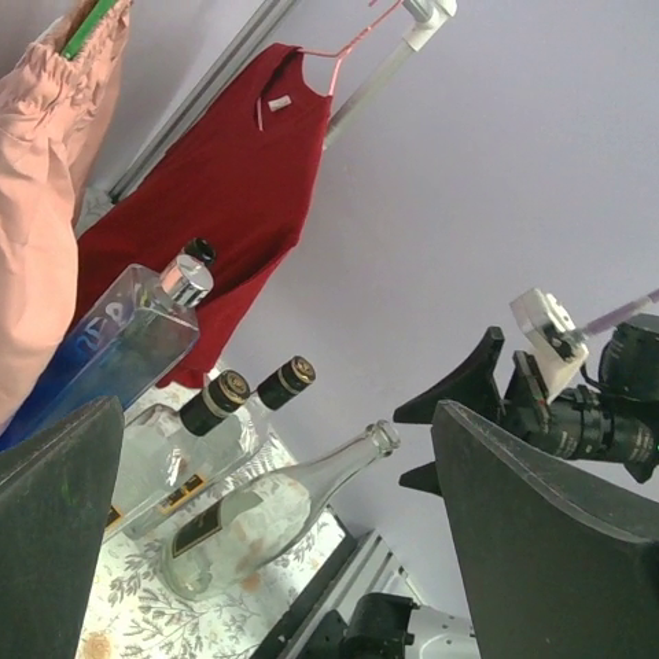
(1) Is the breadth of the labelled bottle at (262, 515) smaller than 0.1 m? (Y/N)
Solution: Y.
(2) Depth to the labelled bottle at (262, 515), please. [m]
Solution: 0.57 m.
